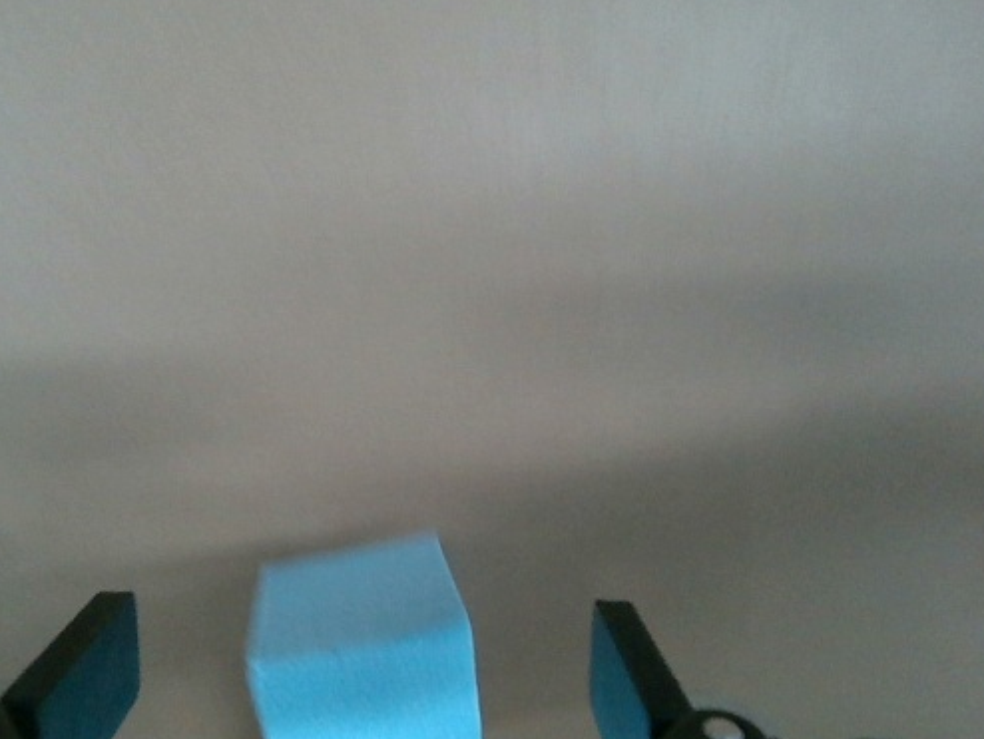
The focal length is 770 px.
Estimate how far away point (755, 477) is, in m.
0.246
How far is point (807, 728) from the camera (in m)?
0.260
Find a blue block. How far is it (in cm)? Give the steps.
Location: (365, 684)
Endpoints: (254, 701), (477, 674)
Size in pixels = √((477 − 254)² + (701 − 674)²) = 225 px
Actual size ≈ 5.4 cm
Distance from the camera = focal length × actual size / size in pixels = 770 × 5.4 / 225 = 18.5 cm
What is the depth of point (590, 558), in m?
0.243
